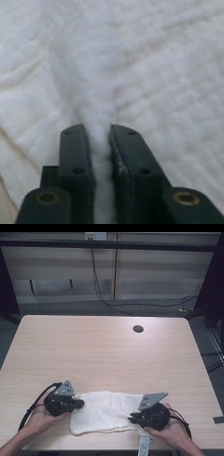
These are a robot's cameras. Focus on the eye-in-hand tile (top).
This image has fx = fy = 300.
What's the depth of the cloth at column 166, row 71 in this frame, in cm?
13.5 cm

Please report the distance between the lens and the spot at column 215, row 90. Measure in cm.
13.1 cm

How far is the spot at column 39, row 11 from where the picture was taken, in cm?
14.3 cm

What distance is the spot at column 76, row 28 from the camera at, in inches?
5.0 in

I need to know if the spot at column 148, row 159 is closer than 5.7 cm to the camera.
nope

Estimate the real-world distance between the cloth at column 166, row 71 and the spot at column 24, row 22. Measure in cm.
6.9 cm

